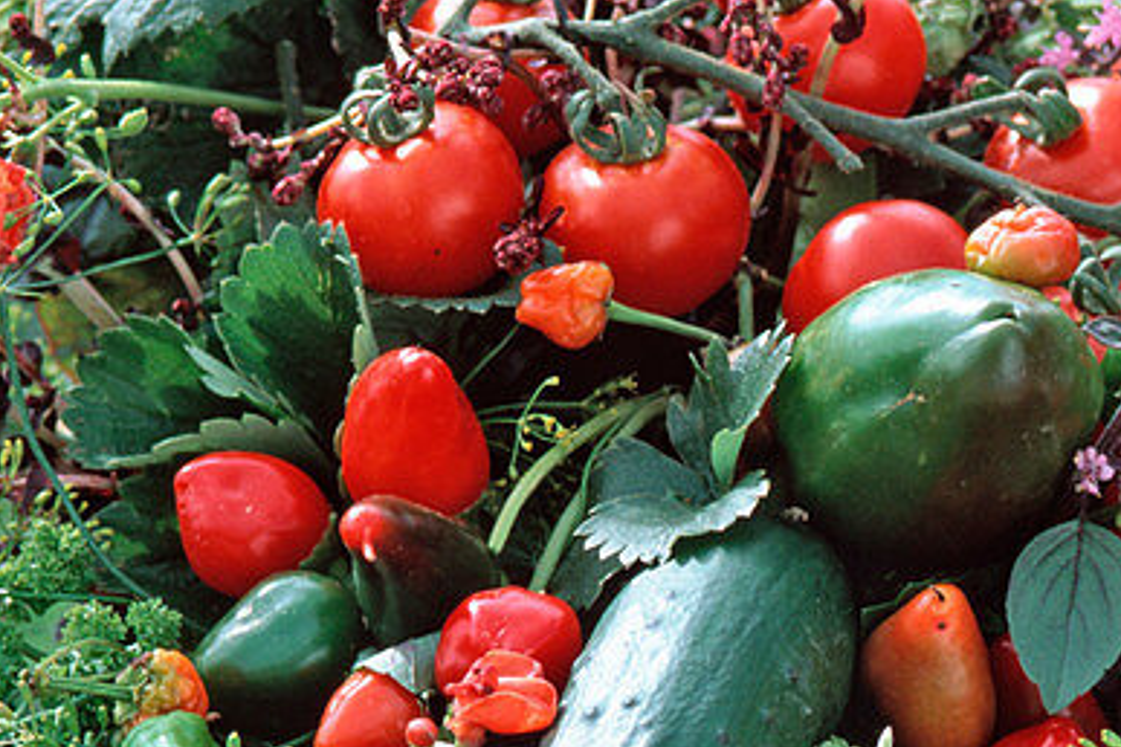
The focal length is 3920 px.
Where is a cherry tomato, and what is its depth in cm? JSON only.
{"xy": [424, 204], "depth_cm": 79.5}
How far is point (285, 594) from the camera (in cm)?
78.4
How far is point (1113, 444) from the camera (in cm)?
78.7
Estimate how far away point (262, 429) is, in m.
0.81
